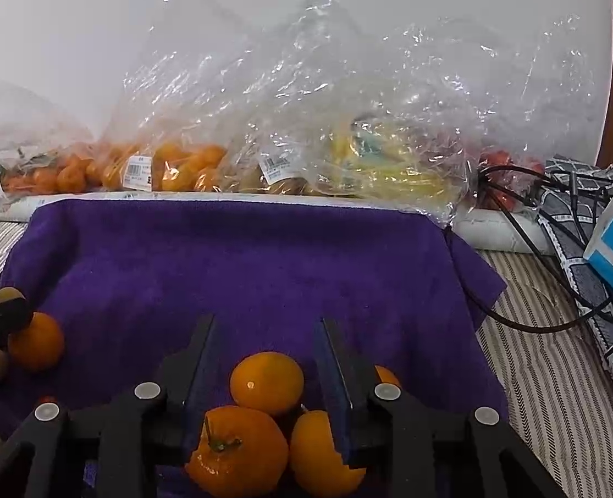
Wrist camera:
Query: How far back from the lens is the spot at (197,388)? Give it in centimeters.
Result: 8.0 centimeters.
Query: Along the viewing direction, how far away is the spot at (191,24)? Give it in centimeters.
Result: 26.3 centimeters.
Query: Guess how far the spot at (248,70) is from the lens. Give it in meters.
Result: 0.306 meters.
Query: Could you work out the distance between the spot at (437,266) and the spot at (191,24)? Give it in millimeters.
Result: 304 millimeters.
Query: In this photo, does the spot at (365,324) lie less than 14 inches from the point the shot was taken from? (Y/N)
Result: Y.
